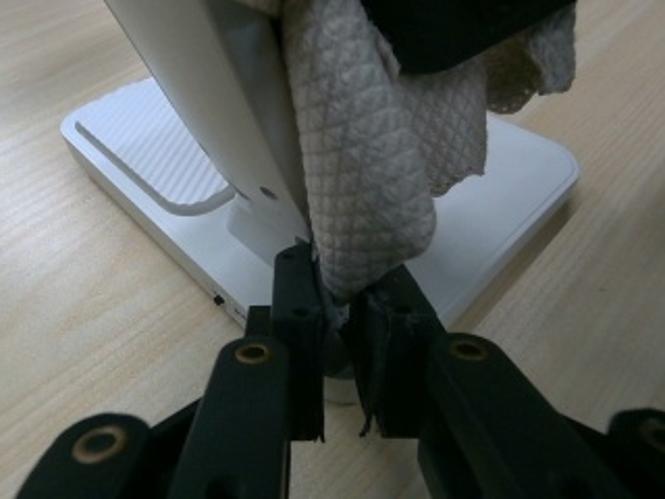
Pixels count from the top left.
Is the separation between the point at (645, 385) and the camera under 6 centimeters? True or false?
false
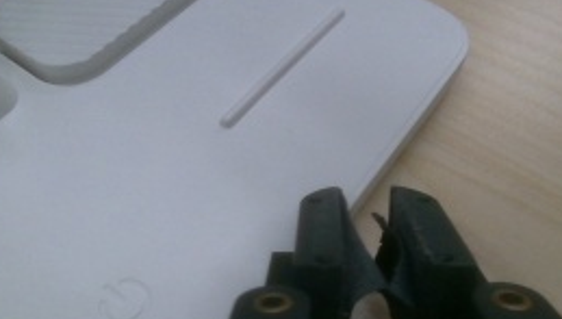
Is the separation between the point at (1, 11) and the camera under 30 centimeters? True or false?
true
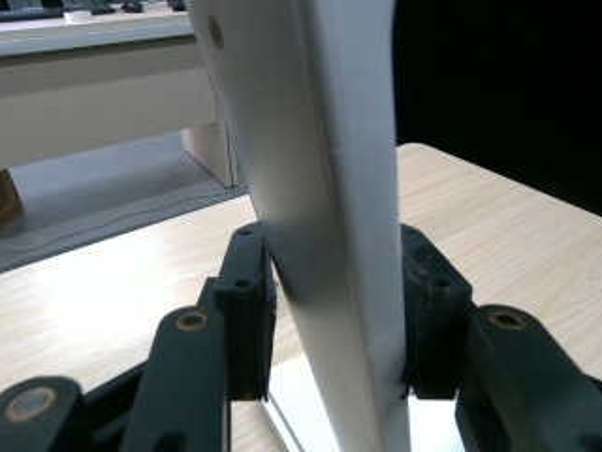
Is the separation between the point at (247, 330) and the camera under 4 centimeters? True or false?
false
